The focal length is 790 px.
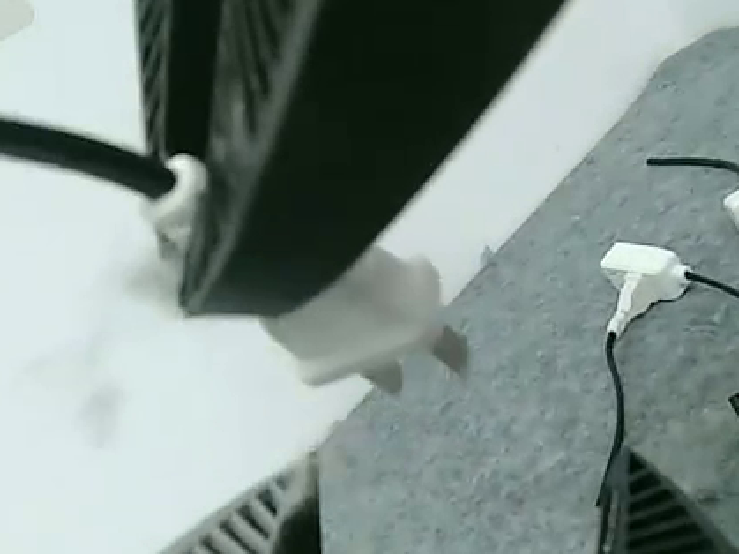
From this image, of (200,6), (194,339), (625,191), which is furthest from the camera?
(625,191)

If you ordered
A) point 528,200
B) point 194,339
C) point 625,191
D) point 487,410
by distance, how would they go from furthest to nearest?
point 528,200 → point 625,191 → point 194,339 → point 487,410

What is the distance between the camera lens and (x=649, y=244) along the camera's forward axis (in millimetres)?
533

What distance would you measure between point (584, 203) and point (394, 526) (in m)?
0.316

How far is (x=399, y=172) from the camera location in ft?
0.226

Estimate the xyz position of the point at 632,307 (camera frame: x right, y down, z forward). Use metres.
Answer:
(0.156, 0.018, 0.467)

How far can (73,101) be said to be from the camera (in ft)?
1.646

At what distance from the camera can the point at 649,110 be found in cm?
70.5

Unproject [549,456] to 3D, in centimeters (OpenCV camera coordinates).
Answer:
(9.8, 9.7, 42.3)

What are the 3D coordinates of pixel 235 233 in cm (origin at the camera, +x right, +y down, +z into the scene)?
(-1.3, -0.4, 7.6)

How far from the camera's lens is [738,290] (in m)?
0.442

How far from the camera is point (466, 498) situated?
17.17 inches

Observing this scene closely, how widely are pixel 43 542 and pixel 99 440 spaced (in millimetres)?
69

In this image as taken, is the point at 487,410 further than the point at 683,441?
Yes

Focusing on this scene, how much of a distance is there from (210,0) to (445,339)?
5.4cm

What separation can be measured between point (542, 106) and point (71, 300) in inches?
16.22

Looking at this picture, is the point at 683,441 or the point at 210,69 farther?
the point at 683,441

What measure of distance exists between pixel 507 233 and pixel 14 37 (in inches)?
15.16

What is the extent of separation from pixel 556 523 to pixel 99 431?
0.956 feet

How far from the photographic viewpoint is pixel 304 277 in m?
0.085

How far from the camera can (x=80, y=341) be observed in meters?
0.499

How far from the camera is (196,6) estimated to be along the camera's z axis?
96 millimetres

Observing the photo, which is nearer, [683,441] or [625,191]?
[683,441]
